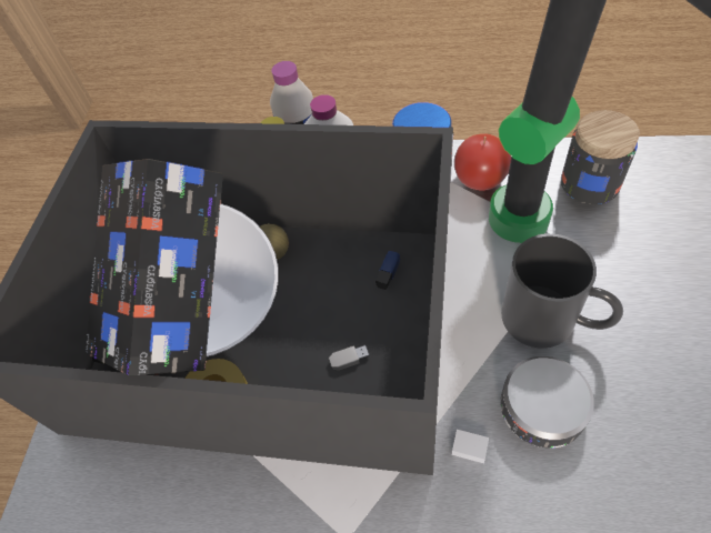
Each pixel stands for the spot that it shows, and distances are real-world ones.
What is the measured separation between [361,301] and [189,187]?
278 millimetres

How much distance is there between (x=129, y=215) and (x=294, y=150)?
0.226 m

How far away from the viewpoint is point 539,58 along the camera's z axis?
523 mm

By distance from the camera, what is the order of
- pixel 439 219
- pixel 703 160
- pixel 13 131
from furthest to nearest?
pixel 13 131
pixel 703 160
pixel 439 219

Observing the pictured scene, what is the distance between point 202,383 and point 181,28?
6.895 ft

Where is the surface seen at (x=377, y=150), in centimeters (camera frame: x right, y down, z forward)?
(2.3, -12.3, 62.2)

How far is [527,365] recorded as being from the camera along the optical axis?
58.7 cm

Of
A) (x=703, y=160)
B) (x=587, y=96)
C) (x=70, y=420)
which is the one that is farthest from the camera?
(x=587, y=96)

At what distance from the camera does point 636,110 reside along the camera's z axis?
1.763 meters

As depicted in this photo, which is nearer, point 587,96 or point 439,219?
point 439,219

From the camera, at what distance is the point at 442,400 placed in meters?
0.612

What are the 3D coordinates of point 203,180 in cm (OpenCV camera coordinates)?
(-12.2, -7.0, 47.6)

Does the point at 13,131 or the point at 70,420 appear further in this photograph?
the point at 13,131

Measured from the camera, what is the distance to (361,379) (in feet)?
2.069

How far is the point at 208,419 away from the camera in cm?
51.5

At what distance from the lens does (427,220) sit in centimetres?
70.9

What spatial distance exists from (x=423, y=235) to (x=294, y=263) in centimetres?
16.3

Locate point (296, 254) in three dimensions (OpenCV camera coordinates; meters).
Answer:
(-0.074, -0.014, 0.732)

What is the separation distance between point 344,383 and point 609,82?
161.4cm

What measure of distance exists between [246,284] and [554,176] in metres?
0.423

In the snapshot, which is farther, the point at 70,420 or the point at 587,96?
the point at 587,96

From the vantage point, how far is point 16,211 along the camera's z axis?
5.826ft

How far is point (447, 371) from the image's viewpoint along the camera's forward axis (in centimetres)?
62.9
